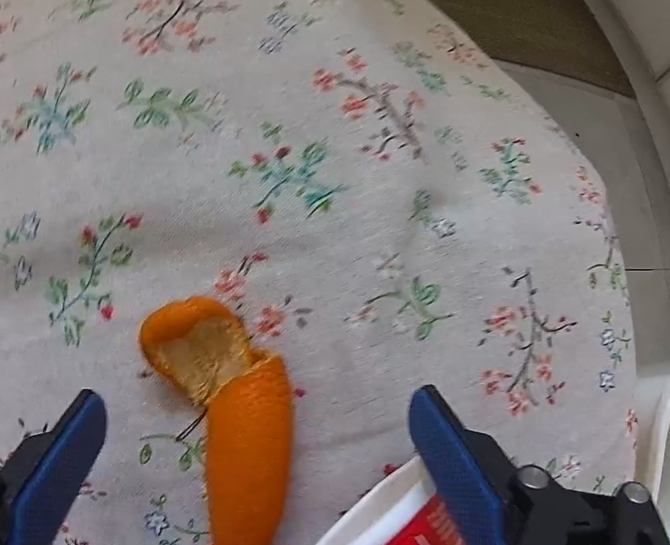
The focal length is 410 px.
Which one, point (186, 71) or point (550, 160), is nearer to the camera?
point (186, 71)

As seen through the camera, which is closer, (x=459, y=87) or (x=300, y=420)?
(x=300, y=420)

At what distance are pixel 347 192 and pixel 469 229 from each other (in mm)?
50

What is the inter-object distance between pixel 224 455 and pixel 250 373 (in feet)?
0.084

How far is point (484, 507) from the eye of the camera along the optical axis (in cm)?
7.2

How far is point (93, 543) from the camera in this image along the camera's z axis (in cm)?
10.7

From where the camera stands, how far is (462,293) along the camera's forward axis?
14.7 cm

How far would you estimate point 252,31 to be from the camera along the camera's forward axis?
160 millimetres

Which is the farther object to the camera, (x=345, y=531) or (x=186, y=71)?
(x=186, y=71)

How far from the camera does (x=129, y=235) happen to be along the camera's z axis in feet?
0.436

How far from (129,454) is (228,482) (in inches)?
1.62

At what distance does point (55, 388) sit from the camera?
0.119 meters

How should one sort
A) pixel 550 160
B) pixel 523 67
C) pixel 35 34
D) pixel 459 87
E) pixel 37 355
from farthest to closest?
pixel 523 67 → pixel 459 87 → pixel 550 160 → pixel 35 34 → pixel 37 355

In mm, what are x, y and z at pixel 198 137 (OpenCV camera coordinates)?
(-50, -52, 144)

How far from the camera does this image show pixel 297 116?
0.501ft

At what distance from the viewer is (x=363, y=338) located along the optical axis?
0.451ft

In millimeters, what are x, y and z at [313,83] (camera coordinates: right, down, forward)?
(-6, -78, 157)

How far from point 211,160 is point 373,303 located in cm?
7.8

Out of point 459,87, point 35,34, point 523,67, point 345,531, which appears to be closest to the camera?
point 345,531

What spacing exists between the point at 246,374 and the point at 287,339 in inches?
0.89

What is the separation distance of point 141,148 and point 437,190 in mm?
115

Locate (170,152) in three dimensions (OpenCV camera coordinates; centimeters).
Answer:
(-6.0, -4.6, 14.1)

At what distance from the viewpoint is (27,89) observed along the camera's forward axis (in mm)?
134
